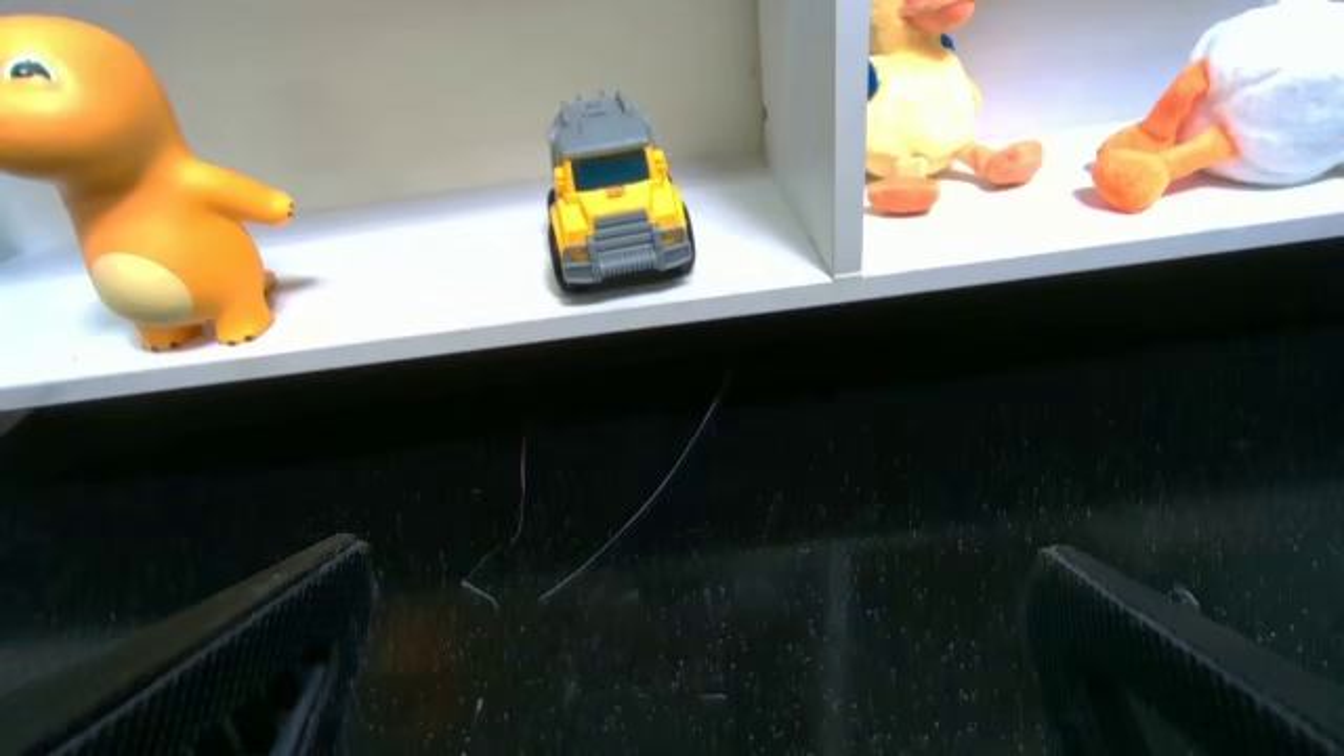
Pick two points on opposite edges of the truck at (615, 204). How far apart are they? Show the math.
Physical span ≈ 8.7 cm
Endpoints: (598, 95), (628, 282)
Span in pixels = √((628 - 598)² + (282 - 95)²) = 189 px
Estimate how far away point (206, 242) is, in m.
0.295
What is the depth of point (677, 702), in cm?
24.6
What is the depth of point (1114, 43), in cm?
39.8
